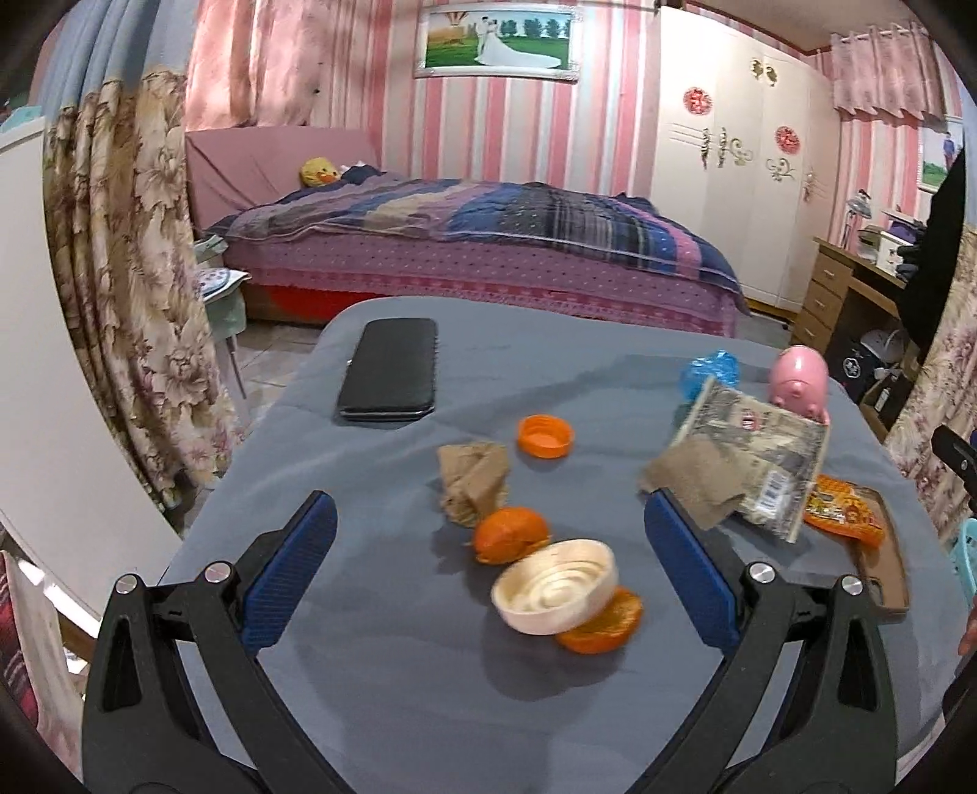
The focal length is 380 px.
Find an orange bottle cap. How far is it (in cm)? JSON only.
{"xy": [545, 435], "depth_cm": 28.2}
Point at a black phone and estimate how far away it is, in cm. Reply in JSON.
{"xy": [391, 378], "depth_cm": 31.8}
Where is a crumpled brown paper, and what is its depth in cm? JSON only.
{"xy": [474, 480], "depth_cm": 19.9}
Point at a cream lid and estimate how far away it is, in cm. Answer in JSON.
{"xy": [554, 588], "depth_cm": 16.0}
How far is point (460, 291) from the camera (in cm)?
124.2
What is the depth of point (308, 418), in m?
0.29
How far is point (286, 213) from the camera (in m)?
1.28
